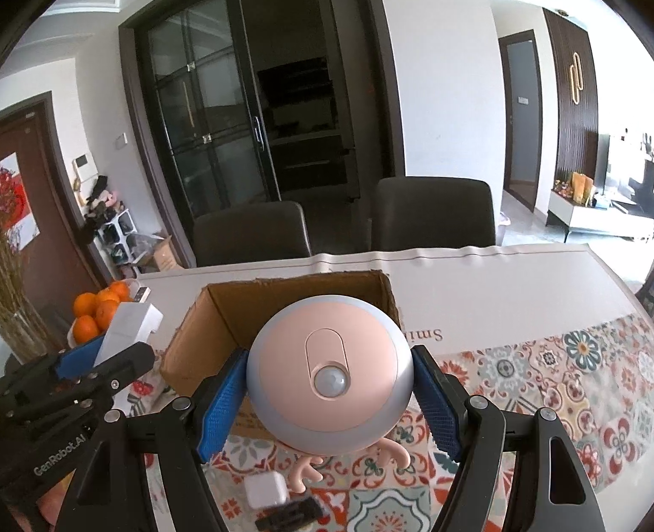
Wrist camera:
Q1. Distance of the round pink sensor light @ [328, 371] relative to the point at [152, 268], in mm? Leave out the unit.
A1. 1901

Q2. Give me the depth of the point at [529, 153]. Answer in mm. Leave out the unit.
A2. 2256

Q3. Can you tell me which is farther away, the point at [234, 202] or the point at [391, 185]?
A3. point at [234, 202]

Q4. In three-dimensional space, how far apart are the point at [412, 143] and the point at [418, 356], in mm? Leave out the unit.
A4. 1300

Q5. Estimate the camera's range to the round pink sensor light @ [328, 371]. Answer in mm. Leave out the unit.
A5. 90

Q6. Need depth of the point at [152, 268] from the camera. Answer in mm. Leave out the unit.
A6. 1543

